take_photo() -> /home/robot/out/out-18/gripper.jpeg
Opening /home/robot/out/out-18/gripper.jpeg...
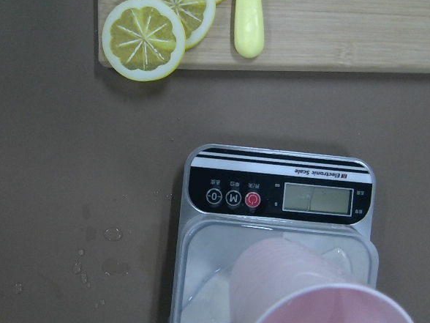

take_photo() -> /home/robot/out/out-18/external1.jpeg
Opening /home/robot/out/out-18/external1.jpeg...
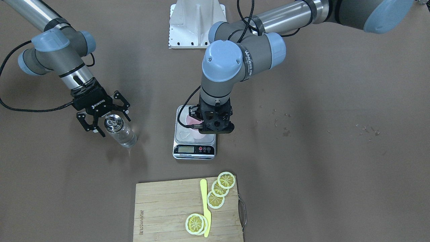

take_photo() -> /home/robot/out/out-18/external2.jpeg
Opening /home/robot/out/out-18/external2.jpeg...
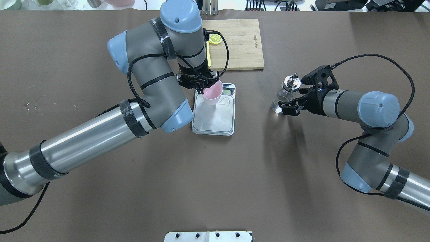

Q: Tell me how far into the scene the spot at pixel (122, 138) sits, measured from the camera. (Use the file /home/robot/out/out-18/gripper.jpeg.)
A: Approximately 26.4 cm
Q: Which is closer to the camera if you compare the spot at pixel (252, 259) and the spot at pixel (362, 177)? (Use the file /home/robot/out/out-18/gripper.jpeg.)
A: The spot at pixel (252, 259)
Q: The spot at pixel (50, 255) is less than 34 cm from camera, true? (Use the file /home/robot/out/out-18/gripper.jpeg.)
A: Yep
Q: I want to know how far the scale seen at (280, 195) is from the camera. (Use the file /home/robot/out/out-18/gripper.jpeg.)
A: Approximately 25.6 cm
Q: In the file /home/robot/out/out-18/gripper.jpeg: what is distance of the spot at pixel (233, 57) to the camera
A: Approximately 25.3 cm
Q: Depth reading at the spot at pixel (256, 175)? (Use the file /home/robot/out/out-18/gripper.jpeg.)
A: Approximately 25.4 cm
